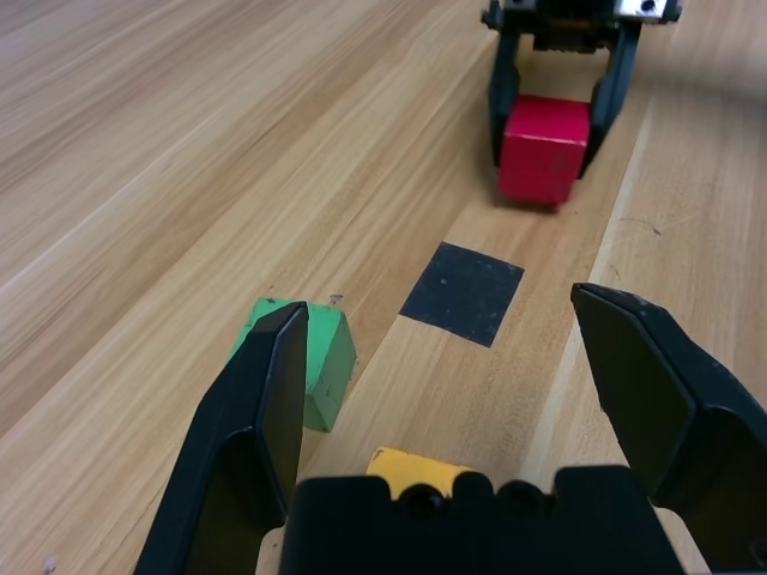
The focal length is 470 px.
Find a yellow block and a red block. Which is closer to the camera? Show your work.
Yellow block: at (403, 470), depth ~ 15.9 cm
Red block: at (547, 128), depth ~ 24.6 cm
Comparison: 15.9 < 24.6
Closer to the camera: yellow block
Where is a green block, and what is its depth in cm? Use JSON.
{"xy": [331, 356], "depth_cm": 19.5}
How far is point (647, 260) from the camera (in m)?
0.26
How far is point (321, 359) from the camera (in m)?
0.19
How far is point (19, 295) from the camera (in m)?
0.27
